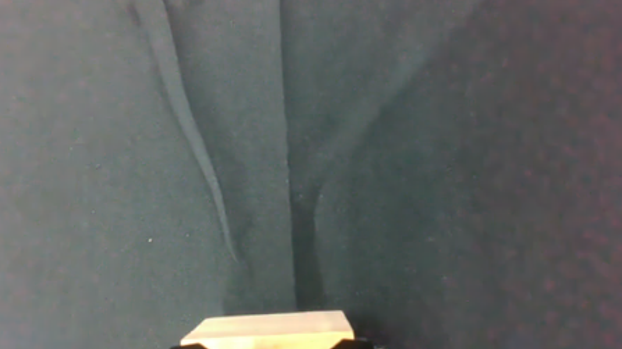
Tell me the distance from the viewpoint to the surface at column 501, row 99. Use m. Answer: 0.314 metres
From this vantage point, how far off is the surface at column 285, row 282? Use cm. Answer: 29.2 centimetres
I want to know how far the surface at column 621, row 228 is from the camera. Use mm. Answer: 306 millimetres
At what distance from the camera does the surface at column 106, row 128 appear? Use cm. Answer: 30.0 centimetres
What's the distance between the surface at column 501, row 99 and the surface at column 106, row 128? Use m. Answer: 0.194 metres
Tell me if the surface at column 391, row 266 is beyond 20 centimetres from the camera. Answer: yes
